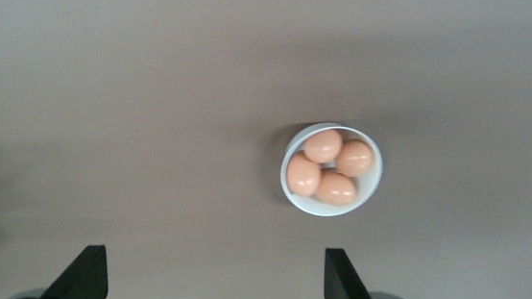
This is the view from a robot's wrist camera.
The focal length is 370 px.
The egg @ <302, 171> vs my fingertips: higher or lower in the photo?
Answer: higher
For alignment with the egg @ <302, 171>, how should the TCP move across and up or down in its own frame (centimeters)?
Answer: right: 8.2 centimeters, down: 3.1 centimeters
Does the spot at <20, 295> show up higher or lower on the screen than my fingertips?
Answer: lower
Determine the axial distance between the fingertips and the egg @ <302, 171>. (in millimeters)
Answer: approx. 270 millimeters
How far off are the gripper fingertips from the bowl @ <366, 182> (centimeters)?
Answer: approx. 33.7 centimeters
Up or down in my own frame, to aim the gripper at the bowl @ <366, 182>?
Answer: down
